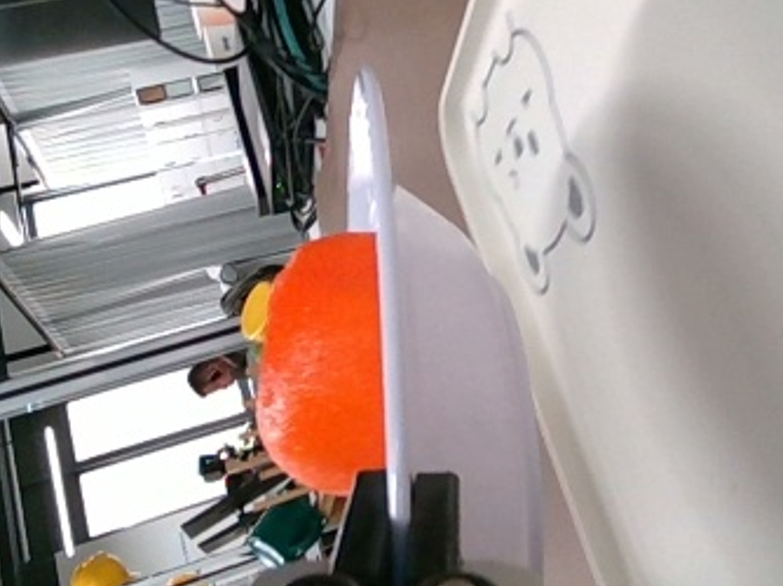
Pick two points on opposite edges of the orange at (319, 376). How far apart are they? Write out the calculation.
Actual size: about 6.2 cm
Endpoints: (319, 240), (319, 491)
Size in pixels = 491 - 240 = 251 px
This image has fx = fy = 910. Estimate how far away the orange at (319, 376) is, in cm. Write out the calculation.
Depth = focal length * actual size / size in pixels = 910 * 6.2 / 251 = 22.5 cm
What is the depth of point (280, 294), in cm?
22.9
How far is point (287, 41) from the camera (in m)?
0.893
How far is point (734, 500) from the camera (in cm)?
28.8
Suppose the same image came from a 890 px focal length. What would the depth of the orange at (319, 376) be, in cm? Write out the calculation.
Depth = focal length * actual size / size in pixels = 890 * 6.2 / 251 = 22.0 cm
